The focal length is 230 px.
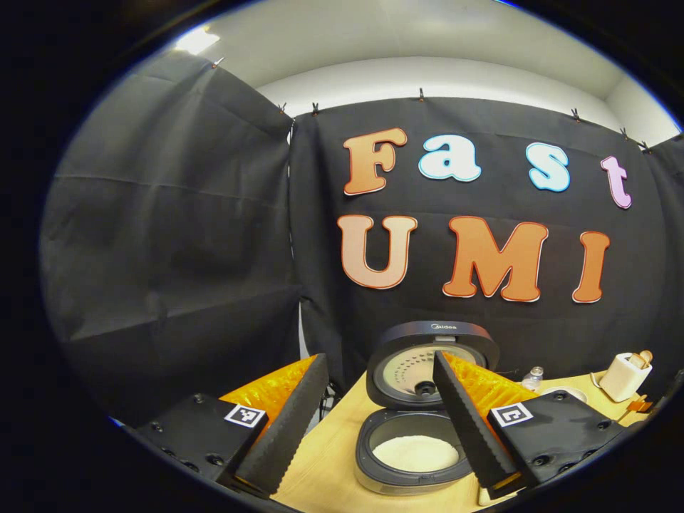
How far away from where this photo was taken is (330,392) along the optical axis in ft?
3.661

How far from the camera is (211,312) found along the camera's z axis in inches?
23.92

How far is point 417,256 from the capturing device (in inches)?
30.35

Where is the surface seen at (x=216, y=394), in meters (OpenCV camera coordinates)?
(-0.448, 0.510, 0.543)

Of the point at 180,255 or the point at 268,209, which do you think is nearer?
the point at 180,255

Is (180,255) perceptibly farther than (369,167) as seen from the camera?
No

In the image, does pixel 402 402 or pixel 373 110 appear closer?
pixel 402 402

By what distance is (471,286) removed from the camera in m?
0.676

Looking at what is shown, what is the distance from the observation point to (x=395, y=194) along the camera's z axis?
806 mm

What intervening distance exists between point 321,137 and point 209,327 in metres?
1.022

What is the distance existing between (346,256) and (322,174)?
45.6cm

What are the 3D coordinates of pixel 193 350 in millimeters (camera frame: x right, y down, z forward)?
(-453, 305, 514)

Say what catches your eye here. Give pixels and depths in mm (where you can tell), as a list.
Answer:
- wooden table (323, 463)
- rice cooker (412, 474)
- lid (425, 360): 326 mm

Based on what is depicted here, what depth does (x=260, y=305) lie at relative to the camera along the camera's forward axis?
810 millimetres

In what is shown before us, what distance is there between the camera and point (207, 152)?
0.592m

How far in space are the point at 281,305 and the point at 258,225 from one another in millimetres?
379

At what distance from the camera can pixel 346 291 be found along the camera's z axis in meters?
0.967

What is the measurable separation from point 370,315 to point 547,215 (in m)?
0.812
